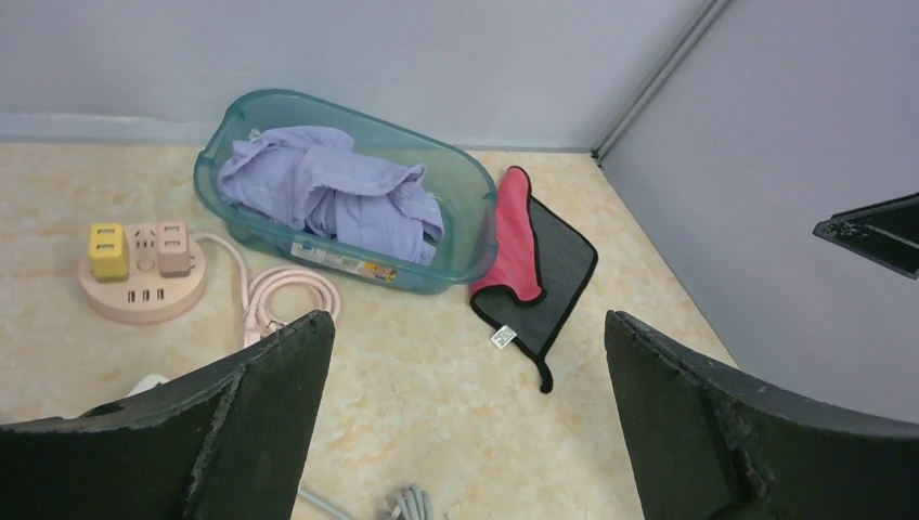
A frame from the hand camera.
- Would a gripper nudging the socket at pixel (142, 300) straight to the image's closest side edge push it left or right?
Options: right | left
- left
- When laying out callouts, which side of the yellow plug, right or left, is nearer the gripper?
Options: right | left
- right
